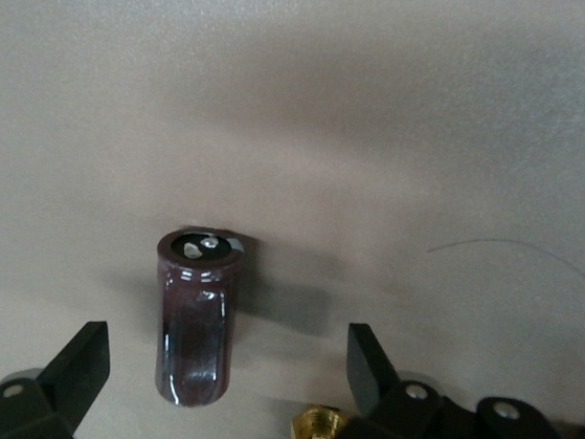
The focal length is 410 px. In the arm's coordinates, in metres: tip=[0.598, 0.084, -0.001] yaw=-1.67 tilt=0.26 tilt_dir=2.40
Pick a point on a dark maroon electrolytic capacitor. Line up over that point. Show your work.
Dark maroon electrolytic capacitor: pixel (196, 325)
Spot straight below the gripper: (228, 345)
Error right in the image ~ -0.005 m
Error up in the image ~ 0.025 m
Image right, in the arm's axes = (cos(yaw), sin(yaw)) = (cos(-1.67), sin(-1.67)) = (-0.099, -0.995)
Image up, in the arm's axes = (-sin(yaw), cos(yaw)) = (0.995, -0.099)
Move = error right * image right + error up * image up = -0.005 * (-0.099, -0.995) + 0.025 * (0.995, -0.099) = (0.025, 0.003) m
New position = tip + move = (0.598, 0.084) + (0.025, 0.003) = (0.623, 0.087) m
Length of the move = sqrt(0.025**2 + 0.003**2) = 0.025 m
Lined up before the move (within 0.02 m)? 0.025 >= 0.02, so no
